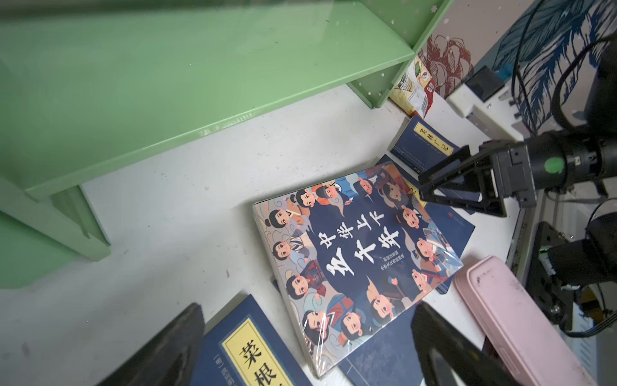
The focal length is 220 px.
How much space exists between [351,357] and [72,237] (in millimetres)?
271

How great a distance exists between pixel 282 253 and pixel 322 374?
0.108m

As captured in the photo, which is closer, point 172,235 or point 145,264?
point 145,264

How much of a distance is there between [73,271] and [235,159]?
19.9cm

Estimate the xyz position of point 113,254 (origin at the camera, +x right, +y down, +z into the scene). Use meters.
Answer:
(-0.199, 0.064, 0.223)

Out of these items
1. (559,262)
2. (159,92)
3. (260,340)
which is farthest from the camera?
(559,262)

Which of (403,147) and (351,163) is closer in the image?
(351,163)

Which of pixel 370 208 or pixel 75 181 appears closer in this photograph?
pixel 75 181

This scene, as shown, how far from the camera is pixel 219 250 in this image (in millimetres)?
254

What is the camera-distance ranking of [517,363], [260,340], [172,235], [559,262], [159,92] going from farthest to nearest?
1. [559,262]
2. [517,363]
3. [172,235]
4. [260,340]
5. [159,92]

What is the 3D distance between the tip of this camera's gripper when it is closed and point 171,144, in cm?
15.0

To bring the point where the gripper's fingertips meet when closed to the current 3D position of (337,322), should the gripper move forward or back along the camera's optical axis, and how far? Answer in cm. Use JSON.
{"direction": "forward", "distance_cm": 12.5}

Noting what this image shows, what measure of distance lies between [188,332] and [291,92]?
20.9 centimetres

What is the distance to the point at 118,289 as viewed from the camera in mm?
211

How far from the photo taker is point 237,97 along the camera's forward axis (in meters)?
0.203

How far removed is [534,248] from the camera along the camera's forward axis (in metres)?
0.402

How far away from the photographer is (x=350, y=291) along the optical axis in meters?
0.238

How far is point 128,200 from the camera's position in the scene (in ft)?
0.825

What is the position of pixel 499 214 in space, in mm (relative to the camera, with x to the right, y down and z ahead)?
(198, 25, 223)

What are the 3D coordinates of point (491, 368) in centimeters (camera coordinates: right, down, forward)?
(5.2, 4.7, 6.1)

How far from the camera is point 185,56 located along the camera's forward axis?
8.24 inches

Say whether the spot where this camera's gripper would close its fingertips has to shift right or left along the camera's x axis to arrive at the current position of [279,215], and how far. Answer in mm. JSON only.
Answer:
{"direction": "left", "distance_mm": 32}

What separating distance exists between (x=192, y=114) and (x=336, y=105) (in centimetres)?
32.9

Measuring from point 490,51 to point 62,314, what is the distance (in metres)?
0.863

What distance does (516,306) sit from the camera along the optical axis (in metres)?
0.297

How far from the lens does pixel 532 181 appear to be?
21.6 centimetres

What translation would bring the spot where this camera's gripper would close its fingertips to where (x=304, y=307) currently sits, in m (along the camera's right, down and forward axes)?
(-0.002, 0.061, 0.124)
